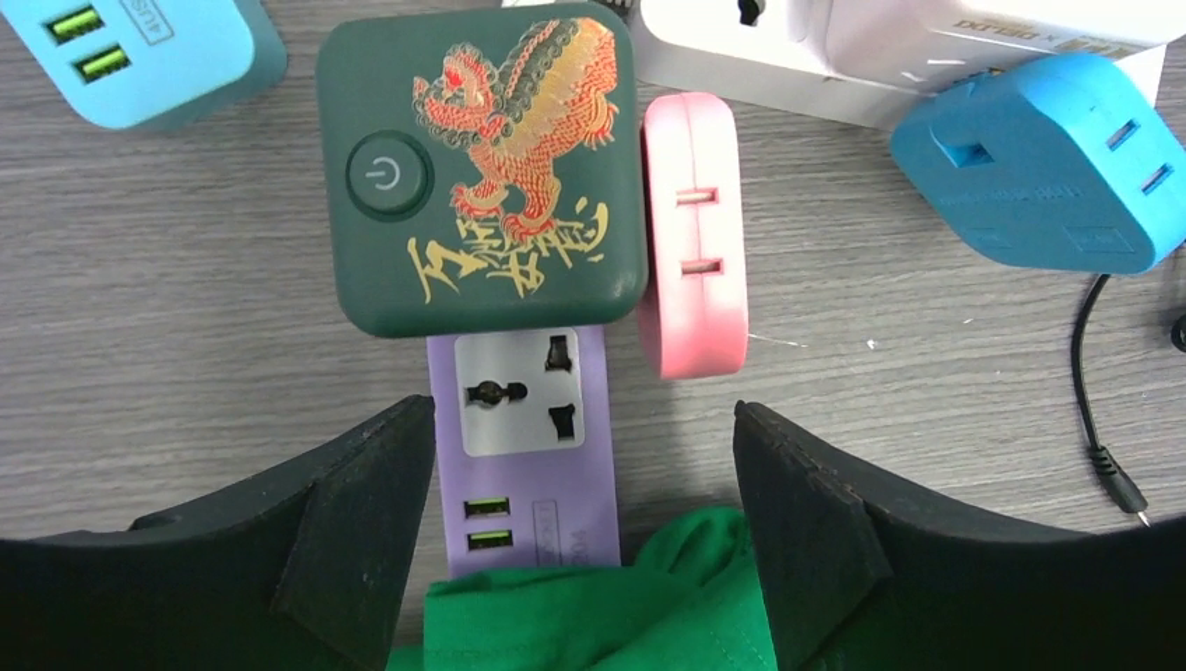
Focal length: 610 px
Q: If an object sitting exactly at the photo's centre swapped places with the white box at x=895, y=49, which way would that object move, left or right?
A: right
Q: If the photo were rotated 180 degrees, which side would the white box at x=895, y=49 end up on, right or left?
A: left
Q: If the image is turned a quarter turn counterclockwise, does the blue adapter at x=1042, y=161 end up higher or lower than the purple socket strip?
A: higher
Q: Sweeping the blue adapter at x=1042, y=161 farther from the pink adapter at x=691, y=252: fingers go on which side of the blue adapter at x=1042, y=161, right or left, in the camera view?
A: left
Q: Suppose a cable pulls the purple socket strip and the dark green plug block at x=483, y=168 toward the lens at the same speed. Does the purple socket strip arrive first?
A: no
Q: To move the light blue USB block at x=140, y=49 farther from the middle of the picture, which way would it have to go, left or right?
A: left
